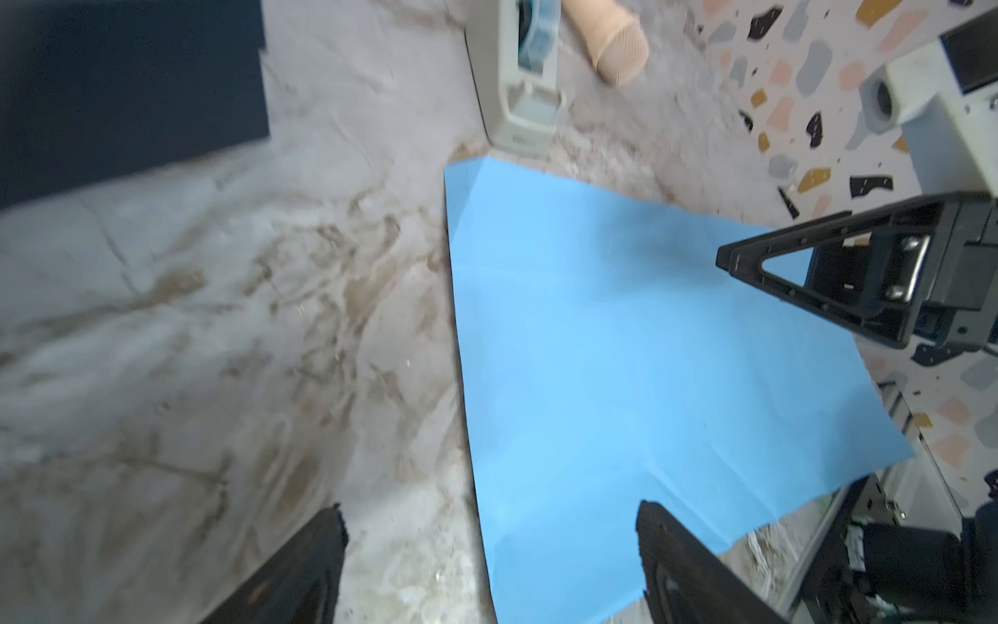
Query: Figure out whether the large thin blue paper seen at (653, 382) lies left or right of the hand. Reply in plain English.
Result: From the hand's current position, the large thin blue paper is to the right.
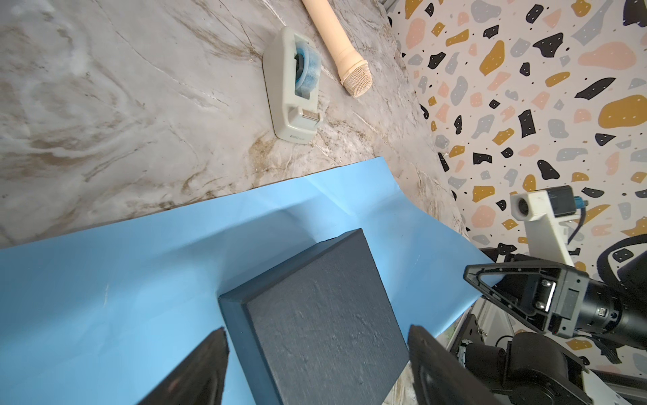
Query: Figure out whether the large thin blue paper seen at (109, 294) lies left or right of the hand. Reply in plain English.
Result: From the hand's current position, the large thin blue paper is to the left.
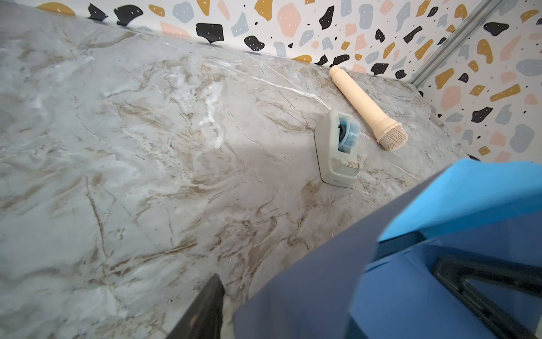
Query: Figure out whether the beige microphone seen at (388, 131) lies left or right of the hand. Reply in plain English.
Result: From the hand's current position, the beige microphone is to the right.
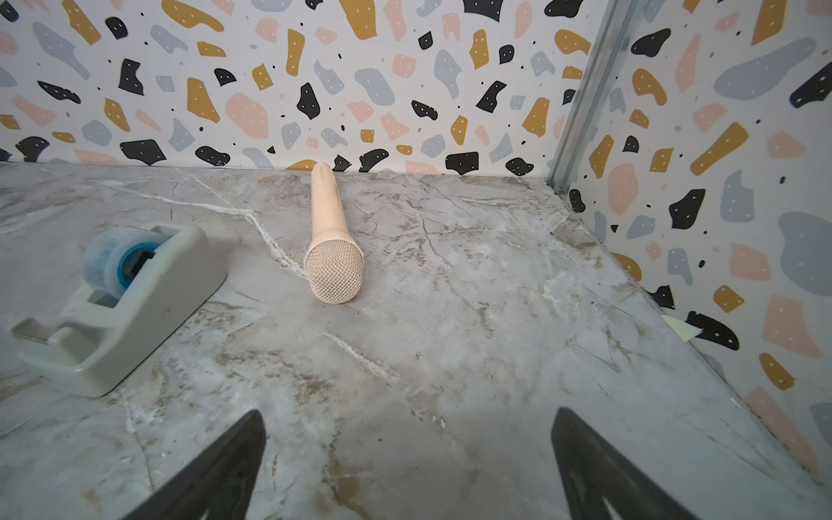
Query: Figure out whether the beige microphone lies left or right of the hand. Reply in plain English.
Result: From the hand's current position, the beige microphone is to the left.
